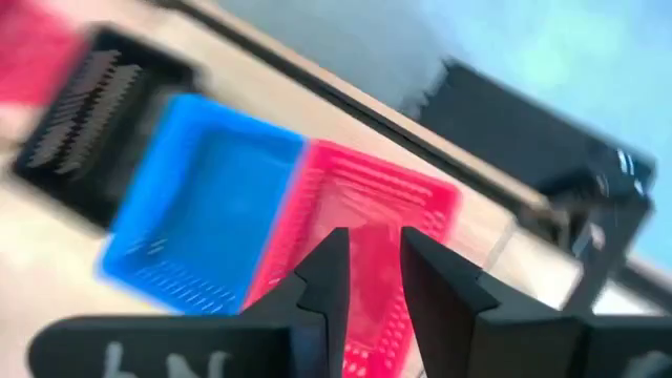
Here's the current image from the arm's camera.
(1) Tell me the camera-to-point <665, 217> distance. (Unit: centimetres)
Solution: Roughly 30.9 cm.
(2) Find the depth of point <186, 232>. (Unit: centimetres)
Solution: Roughly 28.0 cm.
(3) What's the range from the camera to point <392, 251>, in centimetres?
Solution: Roughly 28.0 cm.
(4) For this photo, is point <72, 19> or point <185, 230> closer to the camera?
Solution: Point <185, 230>.
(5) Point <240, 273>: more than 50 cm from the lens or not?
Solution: Nope.
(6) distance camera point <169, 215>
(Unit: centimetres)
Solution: Roughly 28.2 cm.
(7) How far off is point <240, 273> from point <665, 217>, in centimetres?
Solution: Roughly 38.7 cm.
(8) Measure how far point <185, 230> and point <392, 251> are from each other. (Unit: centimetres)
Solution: Roughly 17.4 cm.
